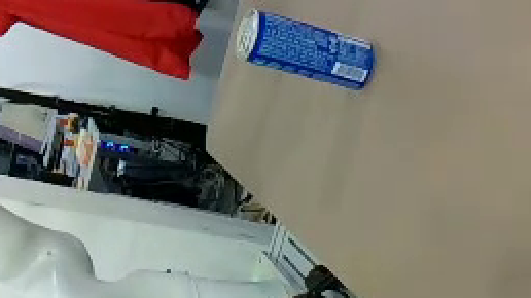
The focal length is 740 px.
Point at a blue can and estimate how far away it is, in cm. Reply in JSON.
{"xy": [274, 42], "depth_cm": 69.6}
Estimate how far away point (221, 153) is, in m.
1.12
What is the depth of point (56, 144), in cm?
365.6
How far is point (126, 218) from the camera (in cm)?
219.0
